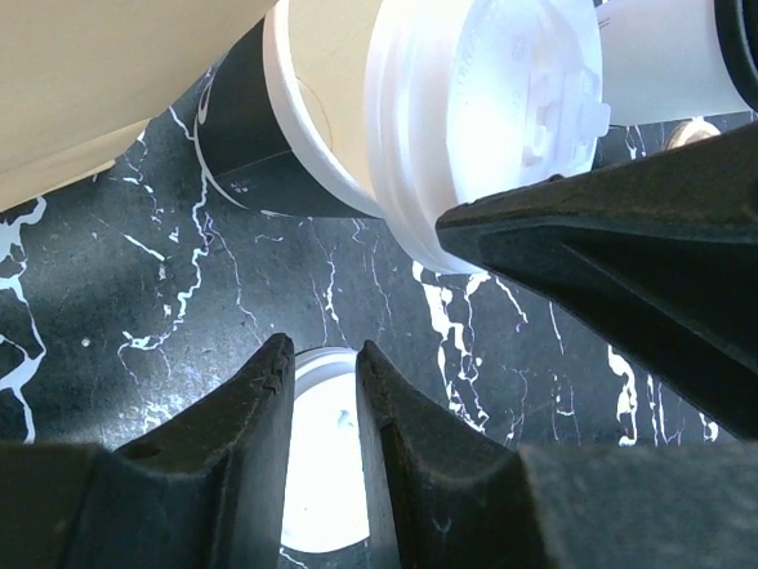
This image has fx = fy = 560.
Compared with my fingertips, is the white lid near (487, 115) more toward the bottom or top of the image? The white lid near (487, 115) is nearer the top of the image than the fingertips.
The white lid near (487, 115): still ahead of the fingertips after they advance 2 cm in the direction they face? yes
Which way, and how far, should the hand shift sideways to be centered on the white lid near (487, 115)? 4.1 cm to the right, roughly.
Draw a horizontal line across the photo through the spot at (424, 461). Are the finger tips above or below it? The finger tips appear above the spot at (424, 461) in the photo.
